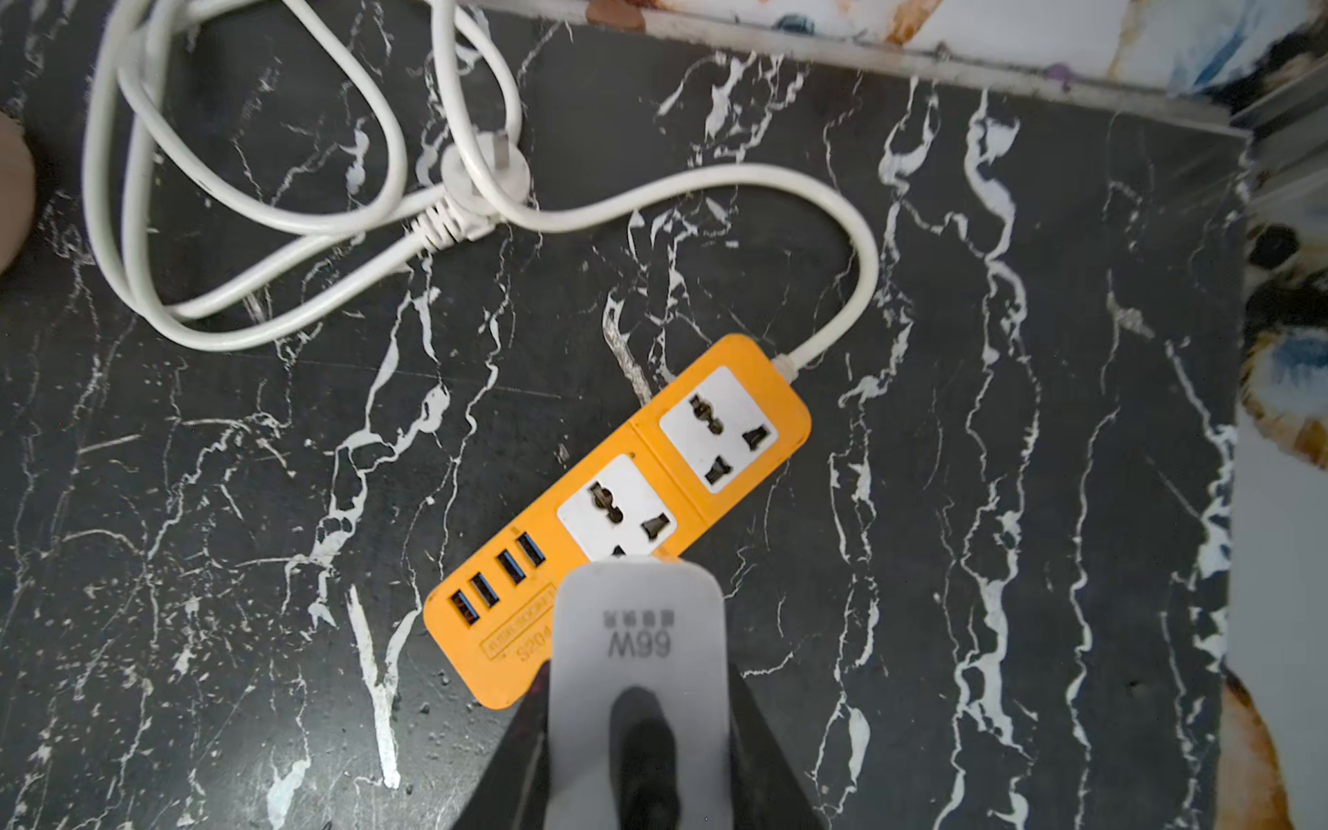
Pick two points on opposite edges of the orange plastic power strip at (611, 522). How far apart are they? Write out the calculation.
Real size ≈ 15.9 cm
Edges: (453, 664), (779, 374)
Size in the image = √((779 − 453)² + (664 − 374)²) = 436 px
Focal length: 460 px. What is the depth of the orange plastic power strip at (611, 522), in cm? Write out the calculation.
Distance from the camera = focal length × real size / size in the image = 460 × 15.9 / 436 = 16.8 cm
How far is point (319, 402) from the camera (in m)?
0.210
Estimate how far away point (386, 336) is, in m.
0.212
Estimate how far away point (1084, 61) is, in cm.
23.1
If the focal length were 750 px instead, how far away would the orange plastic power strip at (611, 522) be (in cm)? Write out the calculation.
Distance from the camera = focal length × real size / size in the image = 750 × 15.9 / 436 = 27.4 cm
